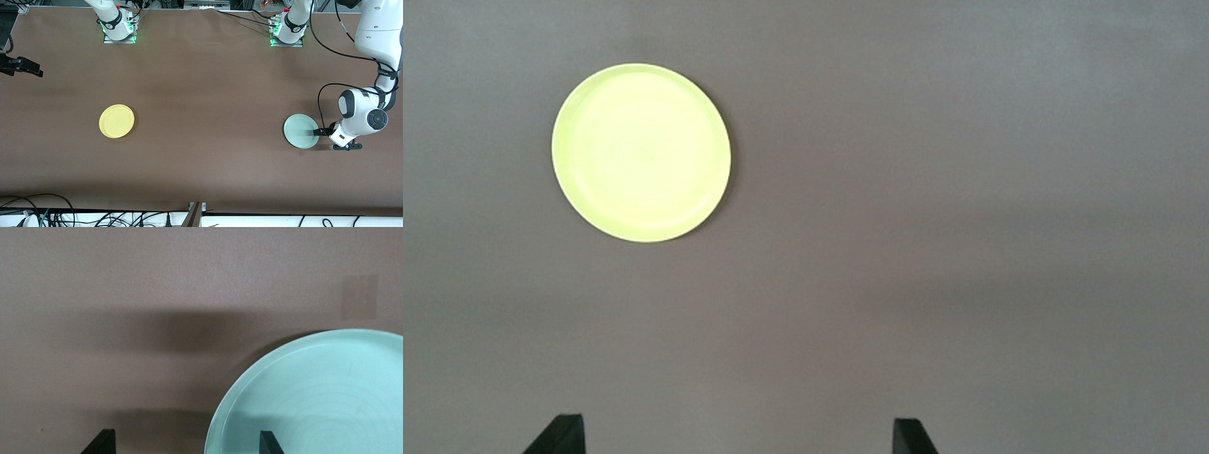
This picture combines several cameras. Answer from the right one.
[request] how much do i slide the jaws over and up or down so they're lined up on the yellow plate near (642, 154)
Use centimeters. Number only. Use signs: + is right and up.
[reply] [-13.1, 10.6]
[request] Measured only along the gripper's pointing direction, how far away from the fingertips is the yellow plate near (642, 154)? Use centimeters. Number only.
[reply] 41.1
